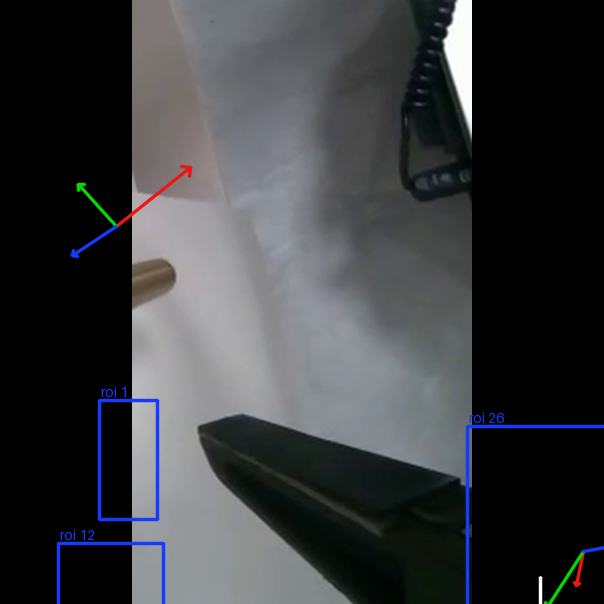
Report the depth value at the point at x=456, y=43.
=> 458 mm
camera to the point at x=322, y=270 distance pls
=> 735 mm
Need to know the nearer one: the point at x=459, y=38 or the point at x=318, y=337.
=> the point at x=459, y=38
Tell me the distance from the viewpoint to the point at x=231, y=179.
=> 726 mm
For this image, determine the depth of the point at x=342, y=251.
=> 732 mm
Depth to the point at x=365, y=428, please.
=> 754 mm
